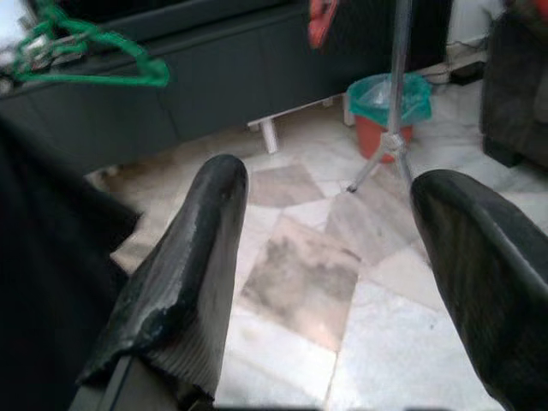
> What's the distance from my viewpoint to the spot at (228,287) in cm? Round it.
around 8 cm
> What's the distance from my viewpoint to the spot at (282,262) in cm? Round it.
around 94 cm
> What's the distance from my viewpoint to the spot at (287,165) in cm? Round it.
around 123 cm
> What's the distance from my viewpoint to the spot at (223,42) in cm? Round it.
around 99 cm
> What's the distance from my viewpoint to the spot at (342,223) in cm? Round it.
around 100 cm
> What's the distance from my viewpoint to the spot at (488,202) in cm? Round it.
around 7 cm
